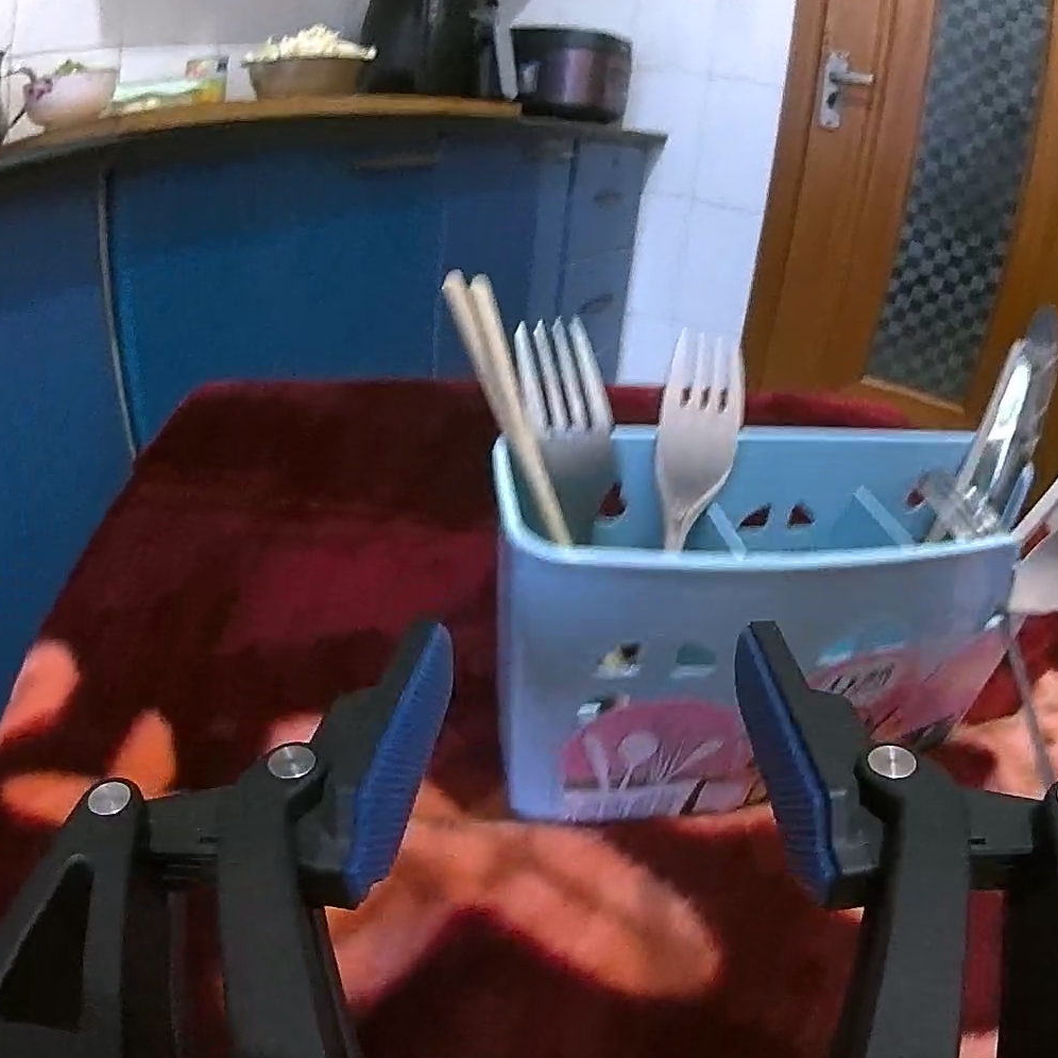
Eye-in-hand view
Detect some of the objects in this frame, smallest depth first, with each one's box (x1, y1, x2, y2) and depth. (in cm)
blue plastic utensil holder: [493, 427, 1018, 821]; 16.0 cm
wooden chopsticks: [443, 270, 573, 546]; 16.5 cm
metal fork: [514, 318, 617, 543]; 18.7 cm
metal fork: [655, 330, 745, 551]; 19.4 cm
brown bowl: [245, 57, 365, 100]; 72.0 cm
rice cooker: [511, 27, 632, 123]; 115.0 cm

